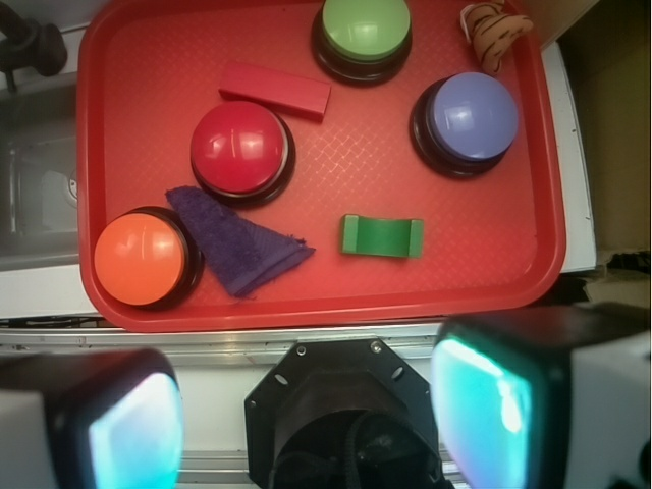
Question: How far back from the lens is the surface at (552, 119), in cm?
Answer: It's about 28.8 cm away.

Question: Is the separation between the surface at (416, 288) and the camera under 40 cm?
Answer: yep

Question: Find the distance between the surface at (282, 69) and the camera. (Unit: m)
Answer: 0.295 m.

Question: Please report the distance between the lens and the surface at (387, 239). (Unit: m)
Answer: Looks like 0.276 m.

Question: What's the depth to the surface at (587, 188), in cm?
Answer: Approximately 30.6 cm.

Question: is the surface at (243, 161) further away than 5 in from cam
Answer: yep

